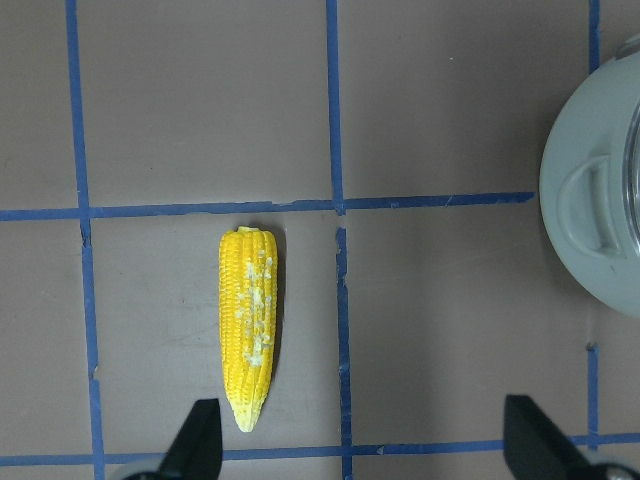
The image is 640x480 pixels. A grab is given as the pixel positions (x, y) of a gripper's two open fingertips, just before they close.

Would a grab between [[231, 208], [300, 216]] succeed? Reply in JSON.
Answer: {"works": false, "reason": "misses"}

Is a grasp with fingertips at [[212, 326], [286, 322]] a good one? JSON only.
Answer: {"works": true}

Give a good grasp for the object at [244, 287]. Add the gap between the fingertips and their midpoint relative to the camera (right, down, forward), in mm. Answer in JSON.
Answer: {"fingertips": [[212, 328], [287, 328]], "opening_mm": 69, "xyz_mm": [-67, 80, 424]}

